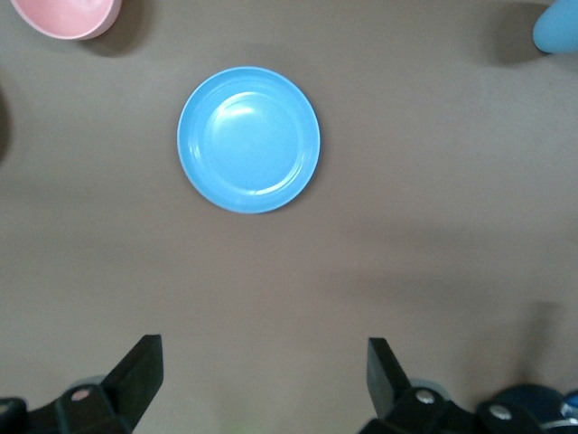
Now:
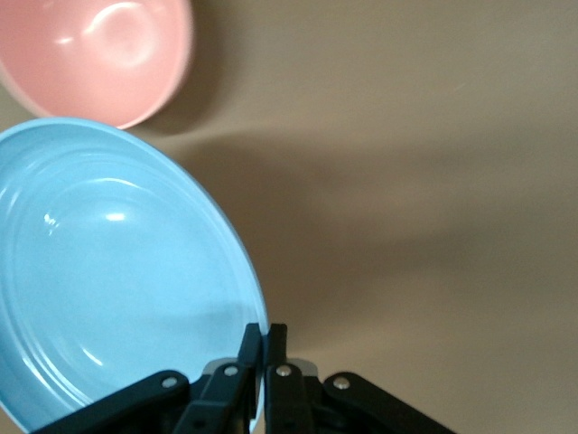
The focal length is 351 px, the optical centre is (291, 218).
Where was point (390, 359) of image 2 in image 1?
[207, 230]
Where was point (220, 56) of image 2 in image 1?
[140, 19]
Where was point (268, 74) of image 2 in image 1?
[165, 37]
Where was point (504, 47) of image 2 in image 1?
[293, 56]
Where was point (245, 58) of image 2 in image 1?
[153, 24]
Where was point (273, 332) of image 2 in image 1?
on the gripper
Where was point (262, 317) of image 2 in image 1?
moved
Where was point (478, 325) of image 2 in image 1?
[261, 219]
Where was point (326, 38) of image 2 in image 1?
[200, 25]
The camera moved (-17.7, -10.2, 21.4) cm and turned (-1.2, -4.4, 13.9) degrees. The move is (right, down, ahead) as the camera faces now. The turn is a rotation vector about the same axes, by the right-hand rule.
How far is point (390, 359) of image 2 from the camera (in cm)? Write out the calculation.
Match in image 1: (207, 230)
Lens distortion: small
Corrected for the turn = (207, 230) rotated by (1.2, 4.4, -13.9) degrees = (239, 239)
Disparity in x = 239 - 390 = -151 px
Pixels from centre = 239 - 291 = -52 px
Depth = (focal length * move right - pixels from centre * move ahead) / disparity = (351 * (-17.7) - (-52) * 21.4) / (-151) = (-6212.7 - (-1112.8)) / (-151) = -5099.9 / (-151) = 33.8 cm
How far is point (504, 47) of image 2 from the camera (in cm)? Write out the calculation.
Match in image 1: (293, 56)
Lens distortion: small
Corrected for the turn = (293, 56) rotated by (1.2, 4.4, -13.9) degrees = (280, 48)
Disparity in x = 280 - 504 = -224 px
Pixels from centre = 280 - 291 = -11 px
Depth = (focal length * move right - pixels from centre * move ahead) / disparity = (351 * (-17.7) - (-11) * 21.4) / (-224) = (-6212.7 - (-235.4)) / (-224) = -5977.3 / (-224) = 26.7 cm
